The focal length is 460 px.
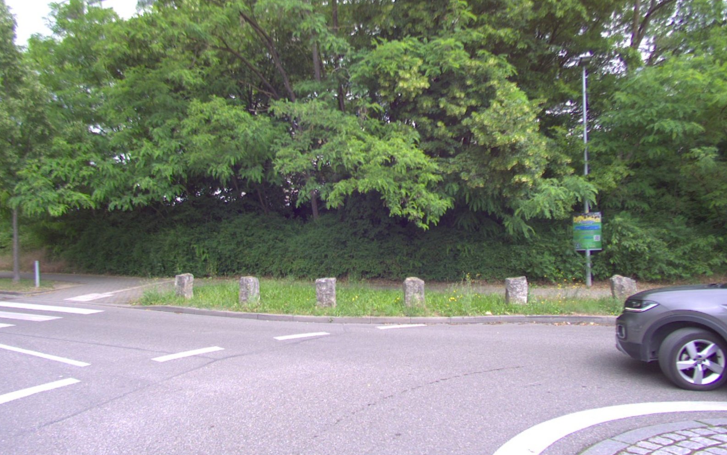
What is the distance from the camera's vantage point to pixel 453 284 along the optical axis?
1317cm

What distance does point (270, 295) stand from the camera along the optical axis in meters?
10.7

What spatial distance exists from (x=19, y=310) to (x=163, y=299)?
133 inches

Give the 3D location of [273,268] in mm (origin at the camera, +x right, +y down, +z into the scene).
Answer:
(-2873, 1270, 14471)

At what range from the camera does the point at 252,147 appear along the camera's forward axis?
1325 cm

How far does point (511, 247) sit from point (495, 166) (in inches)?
125

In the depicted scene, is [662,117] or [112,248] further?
[112,248]

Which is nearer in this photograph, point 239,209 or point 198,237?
point 198,237

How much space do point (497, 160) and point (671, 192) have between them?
9377mm

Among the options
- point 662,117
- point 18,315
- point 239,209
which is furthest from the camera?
point 239,209

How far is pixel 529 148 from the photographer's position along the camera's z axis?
10.4 meters

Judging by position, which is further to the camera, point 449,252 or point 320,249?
point 320,249

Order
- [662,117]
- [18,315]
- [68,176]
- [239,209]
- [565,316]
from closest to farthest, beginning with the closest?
[565,316] → [18,315] → [662,117] → [68,176] → [239,209]

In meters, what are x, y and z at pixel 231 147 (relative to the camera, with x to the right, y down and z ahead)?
(-3.95, -2.32, 13.44)

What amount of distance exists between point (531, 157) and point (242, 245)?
365 inches

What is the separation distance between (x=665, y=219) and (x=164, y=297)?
13.9 metres

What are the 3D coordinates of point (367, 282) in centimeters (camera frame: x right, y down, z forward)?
(10, 163, 1381)

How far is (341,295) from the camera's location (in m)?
10.7

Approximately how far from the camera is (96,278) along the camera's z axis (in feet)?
52.7

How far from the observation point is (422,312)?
9.21m

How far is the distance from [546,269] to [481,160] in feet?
11.7

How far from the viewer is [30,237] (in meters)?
18.4

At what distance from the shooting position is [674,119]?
12029mm
